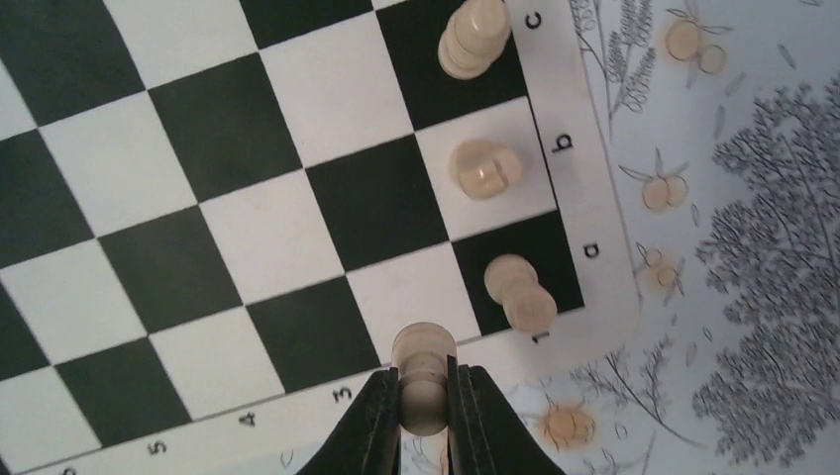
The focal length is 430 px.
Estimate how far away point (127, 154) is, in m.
0.134
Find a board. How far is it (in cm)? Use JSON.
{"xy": [243, 227], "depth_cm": 14.0}
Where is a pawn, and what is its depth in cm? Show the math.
Location: (511, 284)
Endpoints: (503, 306), (538, 283)
Apparent size = √((538 − 503)² + (306 − 283)²) = 42 px
Real size ≈ 1.2 cm
Depth = focal length × real size / apparent size = 430 × 1.2 / 42 = 12.3 cm
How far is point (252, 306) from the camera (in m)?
0.147
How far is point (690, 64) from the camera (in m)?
0.132
